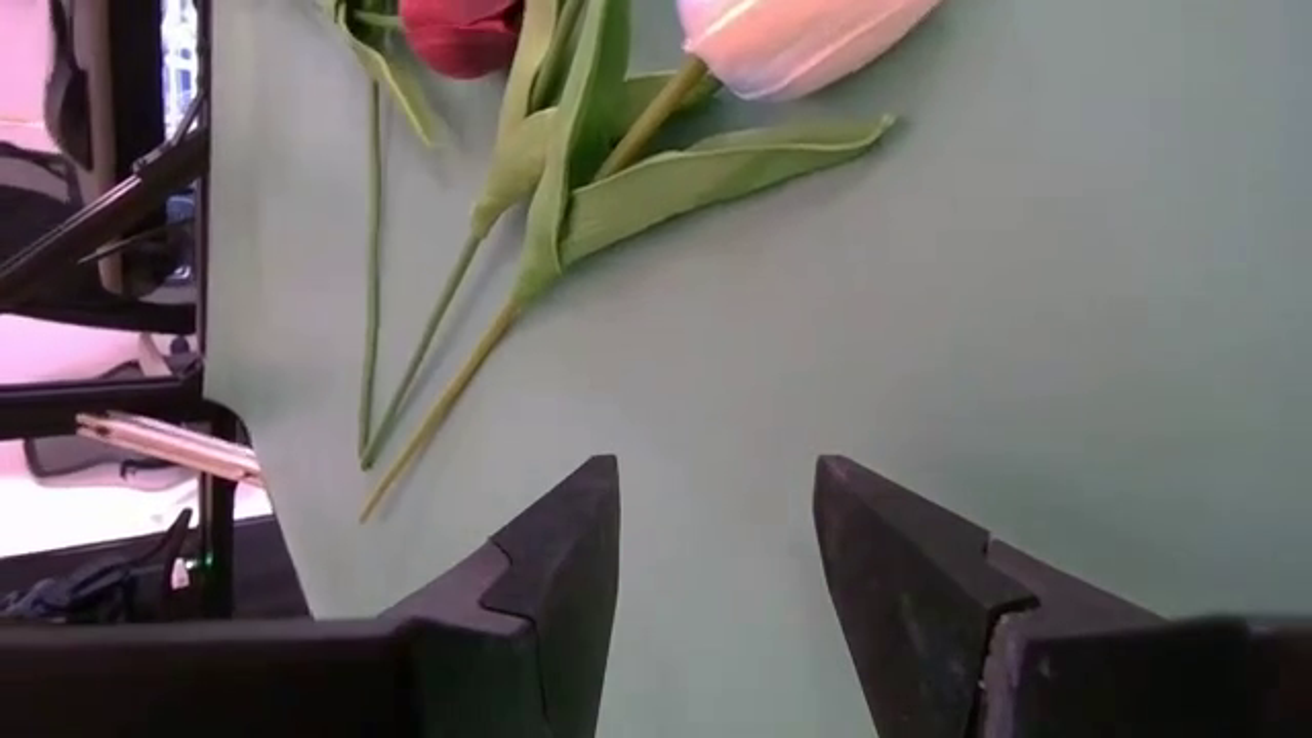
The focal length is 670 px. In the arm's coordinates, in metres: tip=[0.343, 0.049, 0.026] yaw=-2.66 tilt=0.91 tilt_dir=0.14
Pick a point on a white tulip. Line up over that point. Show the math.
White tulip: pixel (798, 37)
Spot straight below the gripper: (847, 454)
Error right in the image: about 0.004 m
Error up in the image: about 0.072 m
Image right, in the arm's axes = (cos(yaw), sin(yaw)) = (cos(-2.66), sin(-2.66)) = (-0.886, -0.463)
Image up, in the arm's axes = (-sin(yaw), cos(yaw)) = (0.463, -0.886)
Move = error right * image right + error up * image up = 0.004 * (-0.886, -0.463) + 0.072 * (0.463, -0.886) = (0.030, -0.066) m
Target = tip + move = (0.343, 0.049) + (0.030, -0.066) = (0.373, -0.017) m
Length of the move = sqrt(0.030^2 + (-0.066)^2) = 0.072 m
Lined up already (within 0.02 m)? 0.072 >= 0.02, so no
